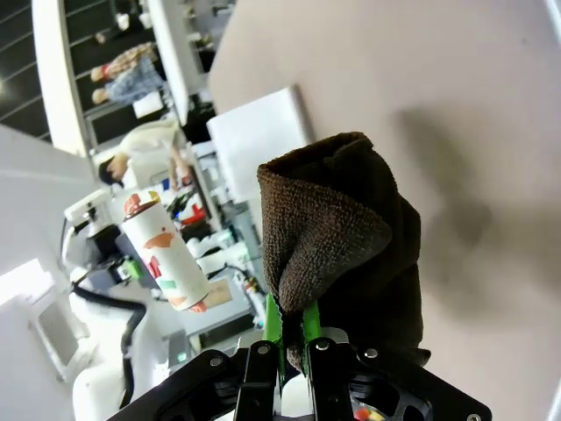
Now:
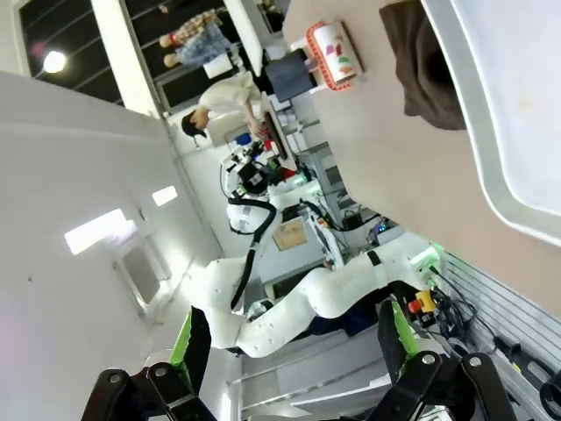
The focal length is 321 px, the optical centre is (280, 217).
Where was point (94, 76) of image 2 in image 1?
[25, 104]
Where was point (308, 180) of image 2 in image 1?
[234, 241]
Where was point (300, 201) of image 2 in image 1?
[225, 265]
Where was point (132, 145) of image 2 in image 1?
[54, 185]
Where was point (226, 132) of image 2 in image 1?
[153, 175]
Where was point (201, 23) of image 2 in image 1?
[135, 57]
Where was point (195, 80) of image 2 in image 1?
[123, 118]
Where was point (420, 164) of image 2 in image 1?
hidden
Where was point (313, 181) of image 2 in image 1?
[239, 244]
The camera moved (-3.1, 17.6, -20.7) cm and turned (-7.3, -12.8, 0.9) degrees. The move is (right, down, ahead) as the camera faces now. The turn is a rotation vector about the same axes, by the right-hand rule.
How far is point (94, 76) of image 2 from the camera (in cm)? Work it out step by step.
In image 1: (25, 104)
Lens distortion: too large to triangulate
Depth by eye ≈ 460.9 cm
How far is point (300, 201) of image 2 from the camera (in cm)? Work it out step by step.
In image 1: (225, 265)
Lens distortion: small
Without the rotation = (225, 265) rotated by (7.3, 12.8, -0.9) degrees = (298, 224)
Disparity in y = 224 − 201 = 23 px
Pixels from centre = 224 − 217 = 7 px
Depth = (focal length × move down − pixels from centre × move ahead) ÷ disparity = (321 × 17.6 − 7 × (-20.7)) ÷ 23 = (5649.6 − (-144.9)) ÷ 23 = 5794.5 ÷ 23 = 251.9 cm
